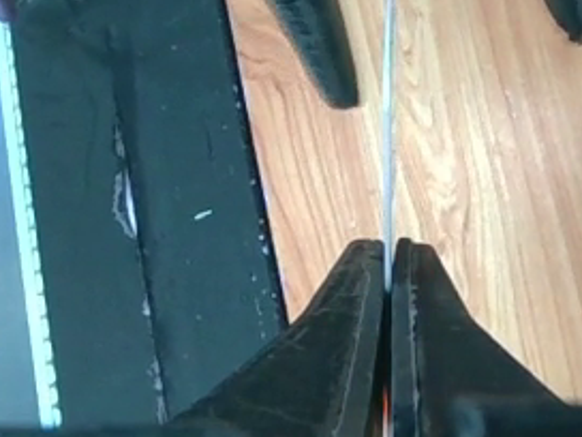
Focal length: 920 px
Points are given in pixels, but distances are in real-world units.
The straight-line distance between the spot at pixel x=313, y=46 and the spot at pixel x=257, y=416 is 2 inches.
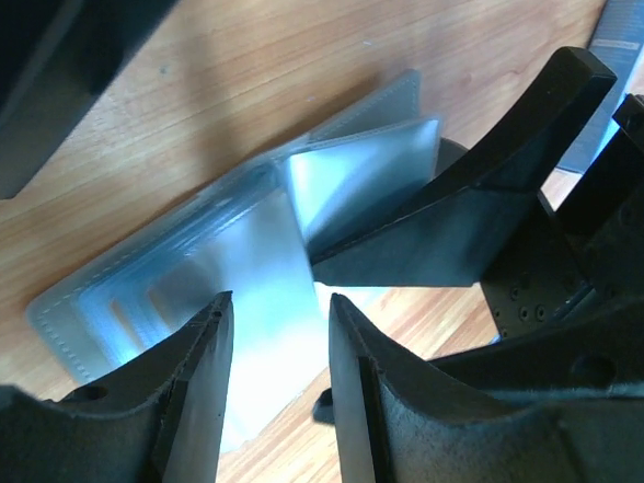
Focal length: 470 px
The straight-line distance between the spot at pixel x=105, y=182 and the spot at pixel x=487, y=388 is 5 inches.
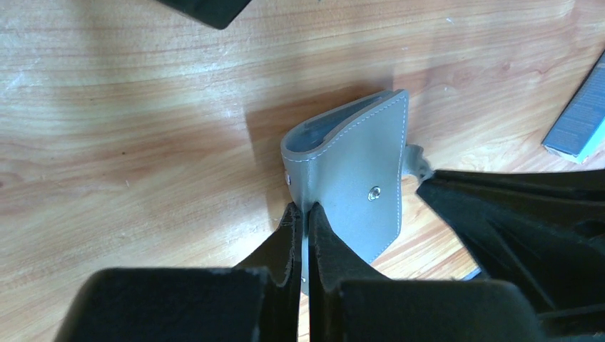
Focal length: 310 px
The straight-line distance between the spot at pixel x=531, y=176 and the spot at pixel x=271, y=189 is 5 inches.
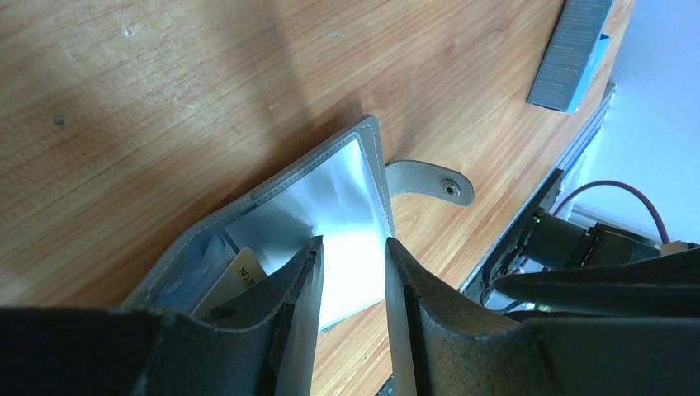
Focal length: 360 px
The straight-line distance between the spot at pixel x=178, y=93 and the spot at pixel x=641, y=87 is 27 inches.
